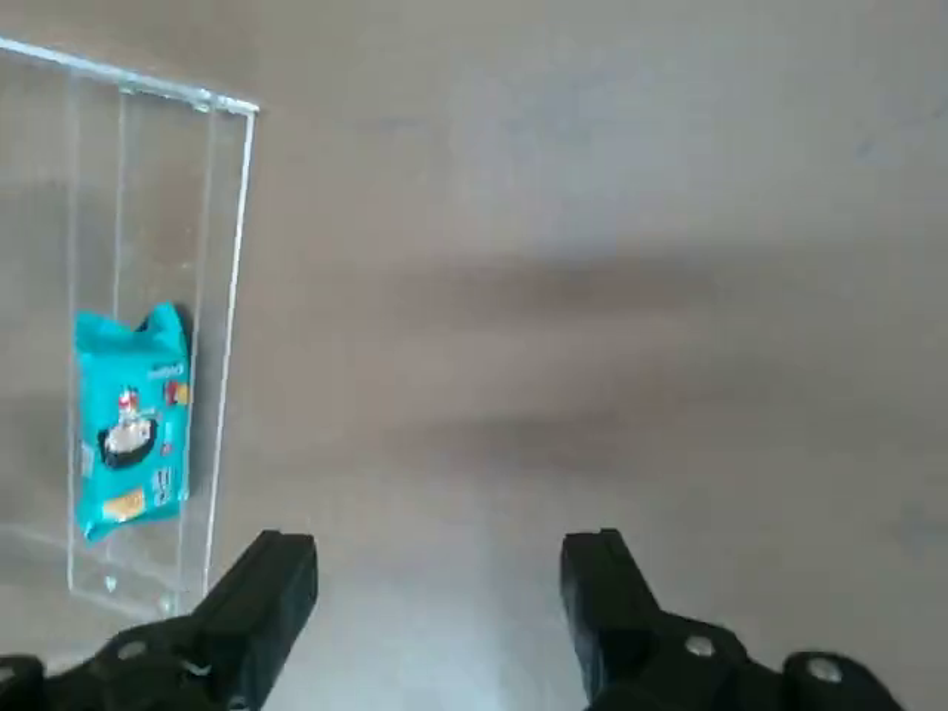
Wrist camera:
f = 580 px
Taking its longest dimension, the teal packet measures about 10.7 centimeters.
